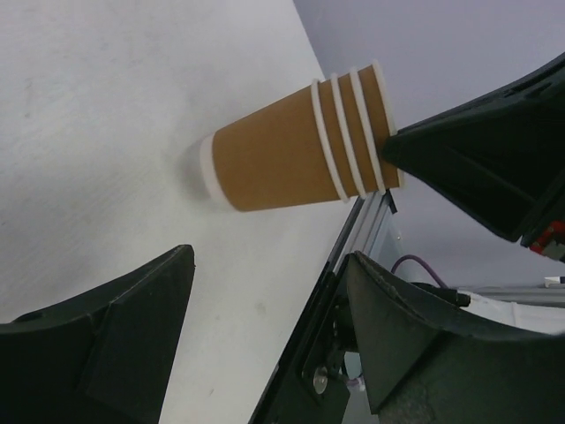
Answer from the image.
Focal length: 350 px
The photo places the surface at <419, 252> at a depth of 69.9 cm.
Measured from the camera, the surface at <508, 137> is 14.6 cm away.
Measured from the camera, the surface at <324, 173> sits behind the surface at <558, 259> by 6.9 cm.
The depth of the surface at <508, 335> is 6.0 cm.
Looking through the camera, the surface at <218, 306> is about 29.4 cm away.
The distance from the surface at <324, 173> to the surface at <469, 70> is 39.7 cm.
